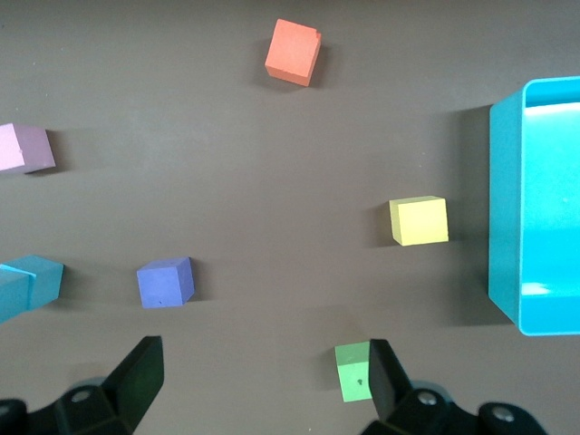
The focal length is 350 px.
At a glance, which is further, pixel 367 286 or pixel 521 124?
pixel 367 286

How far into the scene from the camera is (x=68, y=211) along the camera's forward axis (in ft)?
1.870

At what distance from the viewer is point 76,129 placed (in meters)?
0.550

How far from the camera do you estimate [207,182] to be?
549 mm

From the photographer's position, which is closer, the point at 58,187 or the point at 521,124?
the point at 521,124

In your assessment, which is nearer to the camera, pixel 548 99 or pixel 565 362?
pixel 548 99

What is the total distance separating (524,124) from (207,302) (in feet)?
1.683

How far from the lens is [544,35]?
49.3cm

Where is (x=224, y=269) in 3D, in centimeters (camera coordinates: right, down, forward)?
(-11.0, 8.2, 56.8)

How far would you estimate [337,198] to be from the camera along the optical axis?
1.778 feet

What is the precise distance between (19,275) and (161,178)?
9.98 inches

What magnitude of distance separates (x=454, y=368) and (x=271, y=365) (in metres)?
0.300

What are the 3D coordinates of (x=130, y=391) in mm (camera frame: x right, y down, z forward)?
(-56, 60, 120)

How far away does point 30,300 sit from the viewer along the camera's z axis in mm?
523

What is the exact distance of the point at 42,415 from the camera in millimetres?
104

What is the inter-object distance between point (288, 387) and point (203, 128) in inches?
17.59

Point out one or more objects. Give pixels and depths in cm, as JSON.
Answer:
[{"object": "green block", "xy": [353, 370], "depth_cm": 51.8}]

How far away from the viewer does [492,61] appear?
502 millimetres
